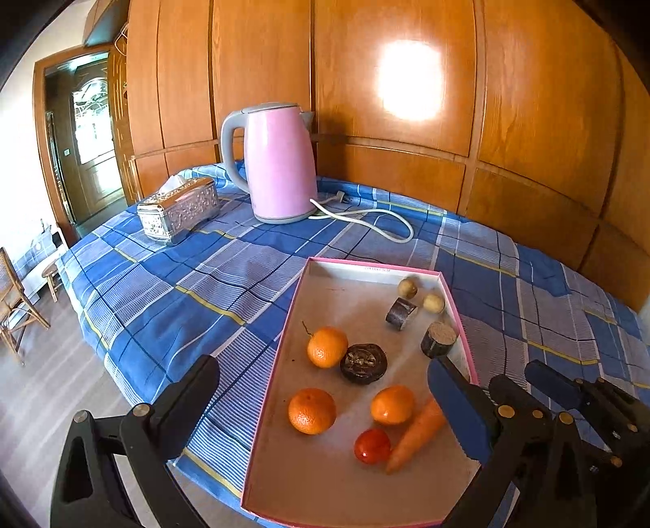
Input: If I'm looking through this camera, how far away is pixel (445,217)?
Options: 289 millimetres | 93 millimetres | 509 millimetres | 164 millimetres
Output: 509 millimetres
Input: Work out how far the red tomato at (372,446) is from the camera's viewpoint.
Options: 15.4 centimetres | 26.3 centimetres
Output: 15.4 centimetres
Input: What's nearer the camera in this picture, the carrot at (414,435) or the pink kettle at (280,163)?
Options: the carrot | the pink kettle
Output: the carrot
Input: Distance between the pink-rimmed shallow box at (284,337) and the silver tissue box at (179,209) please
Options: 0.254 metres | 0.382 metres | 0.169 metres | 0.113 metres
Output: 0.382 metres
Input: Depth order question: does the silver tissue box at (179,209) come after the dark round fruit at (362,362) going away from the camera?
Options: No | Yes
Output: Yes
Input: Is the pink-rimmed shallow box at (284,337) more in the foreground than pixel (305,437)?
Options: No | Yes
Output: No
